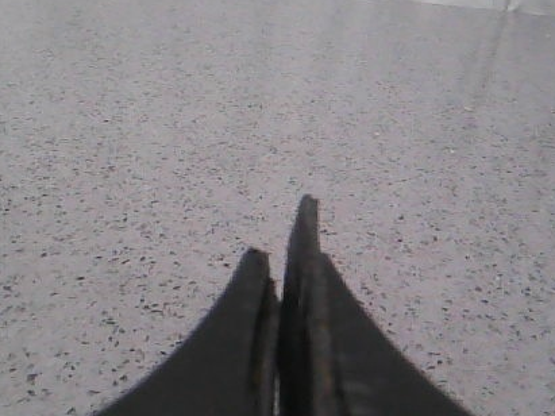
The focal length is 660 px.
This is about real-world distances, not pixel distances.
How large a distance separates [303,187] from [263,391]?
23.8cm

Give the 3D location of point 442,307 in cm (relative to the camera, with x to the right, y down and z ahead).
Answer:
(6.2, 3.7, 25.2)

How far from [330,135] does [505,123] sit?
0.411 feet

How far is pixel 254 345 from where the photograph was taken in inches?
3.51

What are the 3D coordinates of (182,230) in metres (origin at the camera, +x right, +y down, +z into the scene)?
(-0.040, 0.009, 0.281)

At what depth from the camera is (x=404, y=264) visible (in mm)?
274

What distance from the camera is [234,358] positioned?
3.26 inches

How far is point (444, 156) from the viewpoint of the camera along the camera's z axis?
36.9 centimetres

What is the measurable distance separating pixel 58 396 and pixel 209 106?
23.4 centimetres

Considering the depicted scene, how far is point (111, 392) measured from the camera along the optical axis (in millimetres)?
203

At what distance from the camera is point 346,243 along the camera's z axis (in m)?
0.283

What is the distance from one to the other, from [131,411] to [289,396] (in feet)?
0.127

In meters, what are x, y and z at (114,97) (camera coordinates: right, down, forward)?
(-0.099, -0.067, 0.399)

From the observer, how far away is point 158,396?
0.073 metres

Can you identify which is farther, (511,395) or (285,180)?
(285,180)

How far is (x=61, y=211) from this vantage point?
0.285 metres

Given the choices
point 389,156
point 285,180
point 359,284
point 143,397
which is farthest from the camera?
point 389,156

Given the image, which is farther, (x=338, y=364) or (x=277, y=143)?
(x=277, y=143)

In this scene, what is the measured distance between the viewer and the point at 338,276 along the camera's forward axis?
109 millimetres

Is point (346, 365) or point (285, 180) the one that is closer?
point (346, 365)

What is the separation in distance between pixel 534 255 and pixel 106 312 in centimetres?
17.9

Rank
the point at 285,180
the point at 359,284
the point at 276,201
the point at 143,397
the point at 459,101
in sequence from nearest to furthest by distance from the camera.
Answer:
the point at 143,397 < the point at 359,284 < the point at 276,201 < the point at 285,180 < the point at 459,101

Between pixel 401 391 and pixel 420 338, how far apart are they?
0.544 ft
